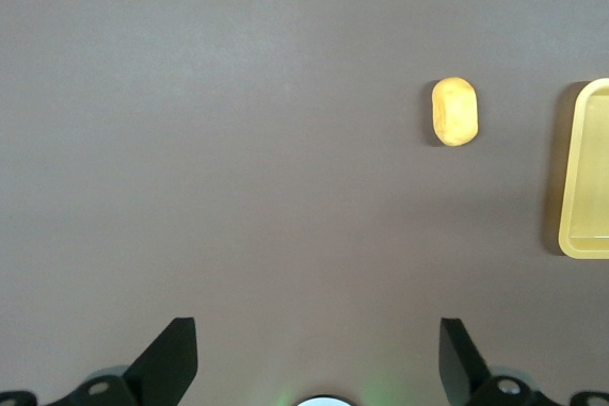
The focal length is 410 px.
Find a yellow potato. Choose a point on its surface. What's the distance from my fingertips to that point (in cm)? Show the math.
Where the fingertips would meet: at (318, 346), depth ≈ 16.4 cm
Yellow potato: at (453, 95), depth ≈ 53.0 cm
Ahead = object depth − fingertip depth = 53.0 − 16.4 = 36.6 cm
Right of the fingertips ≈ 15.1 cm
Down from the fingertips ≈ -18.4 cm
Distance = √(ahead² + right² + down²) = √(36.6² + 15.1² + (-18.4)²) = 43.7 cm
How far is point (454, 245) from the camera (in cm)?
63.1
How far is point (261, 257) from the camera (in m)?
0.65
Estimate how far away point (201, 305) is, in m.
0.68
